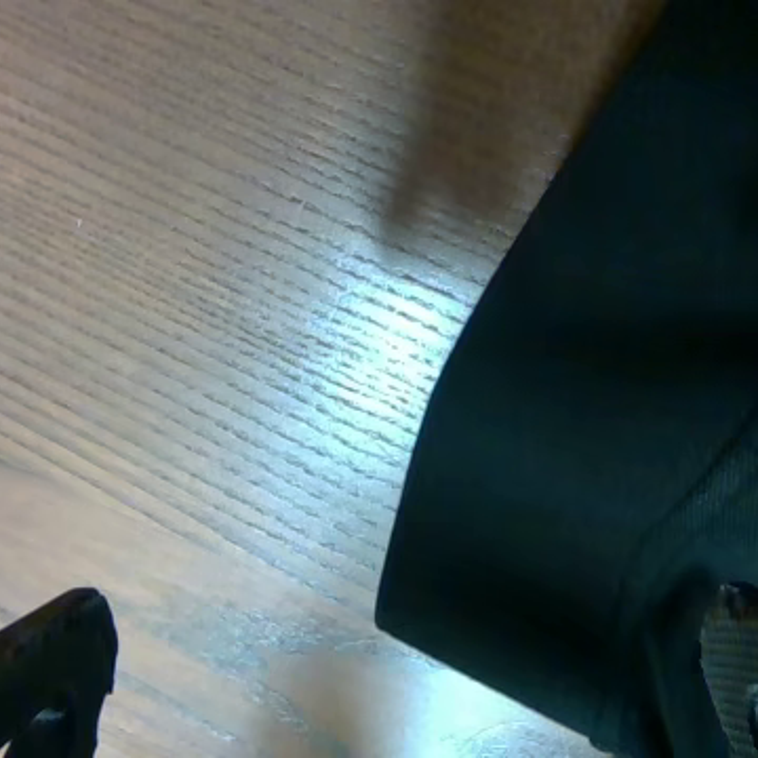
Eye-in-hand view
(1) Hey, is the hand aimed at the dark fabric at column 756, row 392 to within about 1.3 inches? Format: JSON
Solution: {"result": false}
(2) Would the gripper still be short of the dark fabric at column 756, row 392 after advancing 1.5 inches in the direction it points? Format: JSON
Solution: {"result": true}
